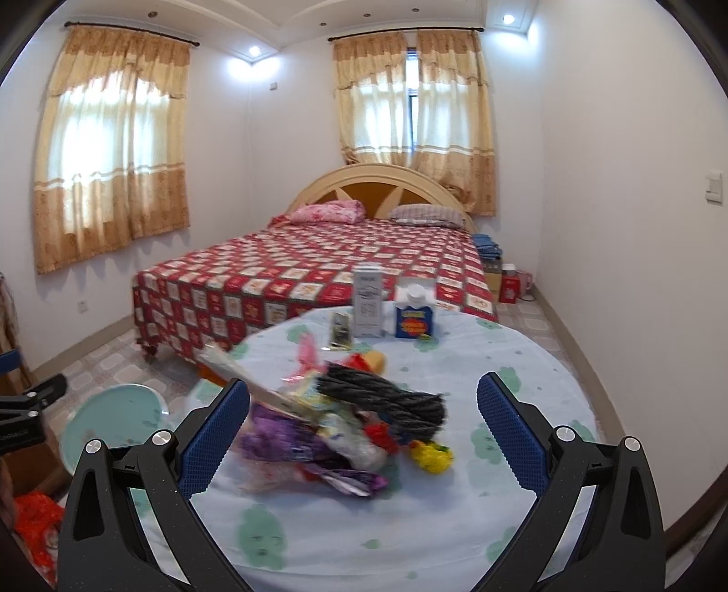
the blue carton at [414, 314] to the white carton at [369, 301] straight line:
9 cm
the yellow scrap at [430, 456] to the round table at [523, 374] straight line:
24 cm
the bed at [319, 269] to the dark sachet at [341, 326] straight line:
44 cm
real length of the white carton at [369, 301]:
14 cm
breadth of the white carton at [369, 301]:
6 cm
